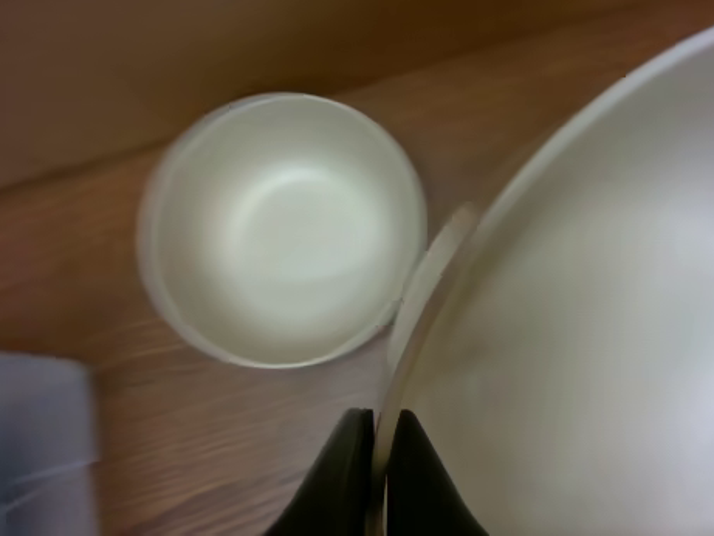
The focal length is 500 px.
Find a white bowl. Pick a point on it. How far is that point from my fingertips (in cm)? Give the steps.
Where the fingertips would meet: at (372, 439), depth ≈ 9.5 cm
White bowl: at (282, 217), depth ≈ 37.0 cm
Forward = object depth - fingertip depth = 37.0 - 9.5 = 27.5 cm
Right of the fingertips ≈ -6.7 cm
Down from the fingertips ≈ -6.2 cm
Total distance = √(forward² + right² + down²) = √(27.5² + (-6.7)² + (-6.2)²) = 29.0 cm
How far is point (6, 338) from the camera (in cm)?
37.3
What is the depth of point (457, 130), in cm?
37.6
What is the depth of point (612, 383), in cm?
14.4
